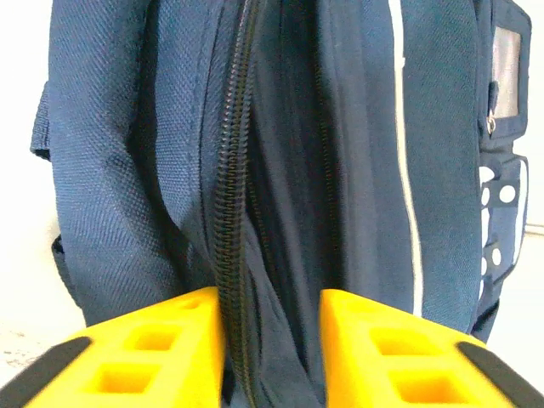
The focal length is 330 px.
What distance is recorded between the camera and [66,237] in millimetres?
88

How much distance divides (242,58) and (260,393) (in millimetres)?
90

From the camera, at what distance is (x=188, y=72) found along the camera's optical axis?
0.080 meters

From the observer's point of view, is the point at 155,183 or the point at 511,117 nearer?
the point at 155,183

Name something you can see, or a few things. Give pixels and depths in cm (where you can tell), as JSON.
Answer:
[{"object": "student bag", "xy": [280, 153]}, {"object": "black zipper", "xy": [234, 196], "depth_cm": 7.9}]

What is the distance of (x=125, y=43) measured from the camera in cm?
8.2

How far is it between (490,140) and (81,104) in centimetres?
30.6

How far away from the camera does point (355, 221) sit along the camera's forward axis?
14.4 centimetres

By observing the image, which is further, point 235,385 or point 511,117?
point 511,117

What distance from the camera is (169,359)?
5.8 centimetres

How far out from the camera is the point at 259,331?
0.312ft

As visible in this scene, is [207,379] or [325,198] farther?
[325,198]

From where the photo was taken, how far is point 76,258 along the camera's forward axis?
0.090 metres

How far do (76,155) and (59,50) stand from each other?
0.025m

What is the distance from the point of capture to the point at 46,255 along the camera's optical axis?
0.430ft

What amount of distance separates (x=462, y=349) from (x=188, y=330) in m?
0.053

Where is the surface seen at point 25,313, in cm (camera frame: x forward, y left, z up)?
(12.7, 9.5, -4.3)

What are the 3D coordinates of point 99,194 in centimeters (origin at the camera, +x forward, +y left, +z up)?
(8.5, 4.4, 0.2)
